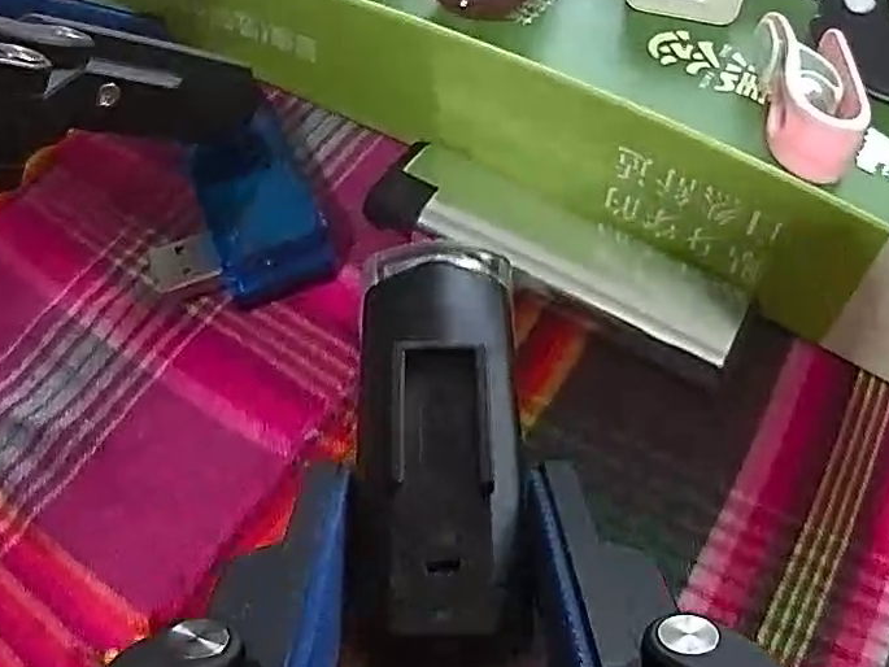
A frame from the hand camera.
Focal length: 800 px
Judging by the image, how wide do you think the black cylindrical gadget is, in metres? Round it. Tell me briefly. Around 0.02 meters across.
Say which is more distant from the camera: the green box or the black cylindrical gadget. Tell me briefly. the green box
